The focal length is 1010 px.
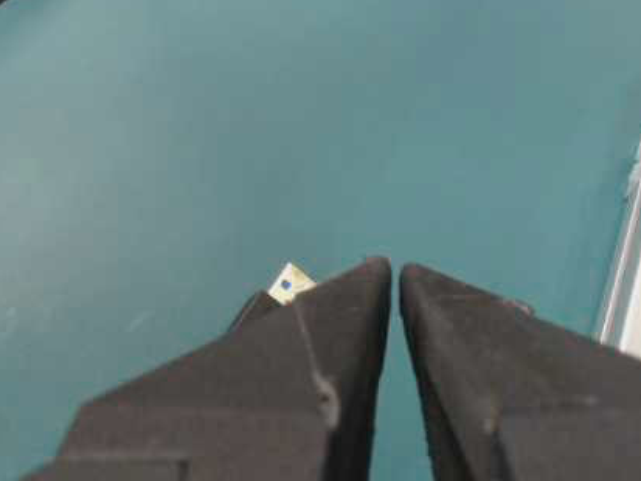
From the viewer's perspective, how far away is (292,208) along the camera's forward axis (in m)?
0.279

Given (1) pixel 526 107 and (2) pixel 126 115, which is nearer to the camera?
(2) pixel 126 115

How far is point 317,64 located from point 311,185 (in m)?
0.051

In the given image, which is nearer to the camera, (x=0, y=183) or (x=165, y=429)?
(x=165, y=429)

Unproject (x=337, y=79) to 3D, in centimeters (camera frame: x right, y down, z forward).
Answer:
(0.5, -5.0, 31.4)

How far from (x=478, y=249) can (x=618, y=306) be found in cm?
4.4

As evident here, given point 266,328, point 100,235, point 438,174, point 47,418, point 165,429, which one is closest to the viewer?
point 165,429

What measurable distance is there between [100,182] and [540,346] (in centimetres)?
19.6

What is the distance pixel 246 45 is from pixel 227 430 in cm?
25.3

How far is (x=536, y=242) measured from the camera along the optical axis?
288 millimetres

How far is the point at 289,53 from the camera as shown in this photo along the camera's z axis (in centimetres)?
31.8

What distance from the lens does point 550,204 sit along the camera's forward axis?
29.8cm

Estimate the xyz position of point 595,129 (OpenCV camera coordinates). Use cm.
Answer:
(8.9, -3.6, 32.2)

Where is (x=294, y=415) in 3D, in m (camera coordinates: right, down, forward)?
(-0.002, 0.013, 0.077)

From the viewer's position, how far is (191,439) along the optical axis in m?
0.075

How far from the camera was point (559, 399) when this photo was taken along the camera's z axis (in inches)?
3.17

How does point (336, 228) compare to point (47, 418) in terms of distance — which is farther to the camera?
point (336, 228)

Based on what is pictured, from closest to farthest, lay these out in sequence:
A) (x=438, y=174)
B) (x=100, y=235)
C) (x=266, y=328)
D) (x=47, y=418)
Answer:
(x=266, y=328) → (x=47, y=418) → (x=100, y=235) → (x=438, y=174)

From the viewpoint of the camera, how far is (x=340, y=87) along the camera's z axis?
31.3 centimetres

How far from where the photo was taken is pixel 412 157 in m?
0.300

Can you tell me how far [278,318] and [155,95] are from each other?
7.85 inches

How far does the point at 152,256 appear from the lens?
0.261 meters

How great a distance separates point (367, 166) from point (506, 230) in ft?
0.146
